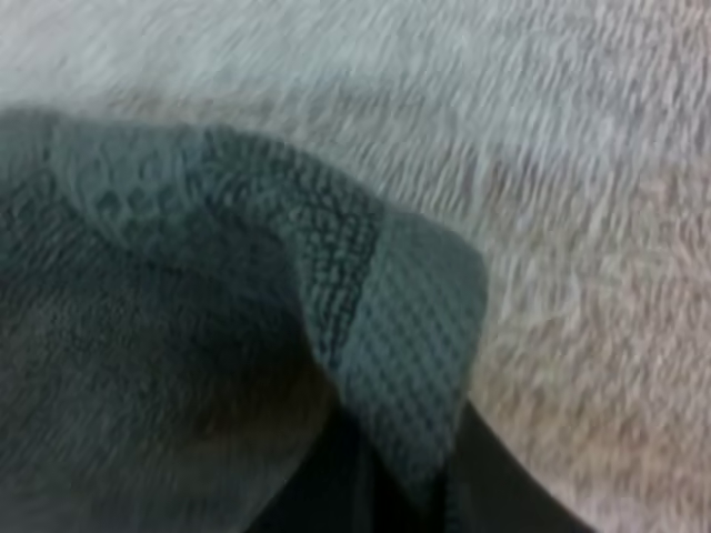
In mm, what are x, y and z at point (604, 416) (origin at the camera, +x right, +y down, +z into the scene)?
(55, 32, 155)

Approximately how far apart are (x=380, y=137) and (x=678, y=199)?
0.221 feet

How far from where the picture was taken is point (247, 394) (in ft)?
0.53

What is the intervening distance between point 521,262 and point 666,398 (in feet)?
0.14

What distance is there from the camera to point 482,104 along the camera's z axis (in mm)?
155

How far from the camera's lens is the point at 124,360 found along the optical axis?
16.3 centimetres

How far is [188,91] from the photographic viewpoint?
16.9 cm

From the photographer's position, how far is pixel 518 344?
0.16 m

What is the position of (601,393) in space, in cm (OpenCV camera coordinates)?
(5.4, 2.7, 15.5)

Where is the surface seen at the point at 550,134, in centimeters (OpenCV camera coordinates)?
(4.2, -3.2, 15.2)

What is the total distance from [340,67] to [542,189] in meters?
0.06

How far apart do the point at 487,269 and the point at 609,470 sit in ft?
0.18

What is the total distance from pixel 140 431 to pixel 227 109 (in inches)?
3.18

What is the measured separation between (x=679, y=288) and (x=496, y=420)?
0.05 m

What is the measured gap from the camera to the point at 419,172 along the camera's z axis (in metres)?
0.16

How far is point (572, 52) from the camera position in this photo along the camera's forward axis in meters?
0.15

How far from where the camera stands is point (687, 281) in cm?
14.9

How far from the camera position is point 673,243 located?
149 millimetres
